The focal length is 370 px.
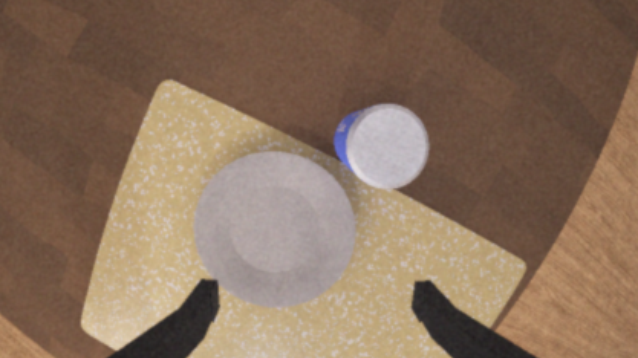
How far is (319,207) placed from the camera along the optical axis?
1.297ft

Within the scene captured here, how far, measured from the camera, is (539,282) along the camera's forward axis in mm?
1265

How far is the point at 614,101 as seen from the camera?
40.0 centimetres

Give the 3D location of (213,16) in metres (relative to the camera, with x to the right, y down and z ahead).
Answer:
(-0.116, -0.184, 0.369)

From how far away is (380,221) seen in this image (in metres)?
0.407

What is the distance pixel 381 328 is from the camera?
16.81 inches

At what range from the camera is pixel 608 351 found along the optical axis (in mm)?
1356

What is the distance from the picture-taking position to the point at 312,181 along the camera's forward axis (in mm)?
385

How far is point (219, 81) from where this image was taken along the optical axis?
0.381 m

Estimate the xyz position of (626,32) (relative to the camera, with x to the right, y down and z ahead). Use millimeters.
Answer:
(468, -226, 386)

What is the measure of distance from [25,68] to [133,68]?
0.592 feet

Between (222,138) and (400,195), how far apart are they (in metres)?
0.207

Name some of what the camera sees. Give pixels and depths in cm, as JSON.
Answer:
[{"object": "plate", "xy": [274, 228], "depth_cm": 40.0}, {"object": "can", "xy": [383, 144], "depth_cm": 27.3}]

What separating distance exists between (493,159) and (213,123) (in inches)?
12.87

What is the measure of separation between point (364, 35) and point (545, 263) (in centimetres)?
132.6
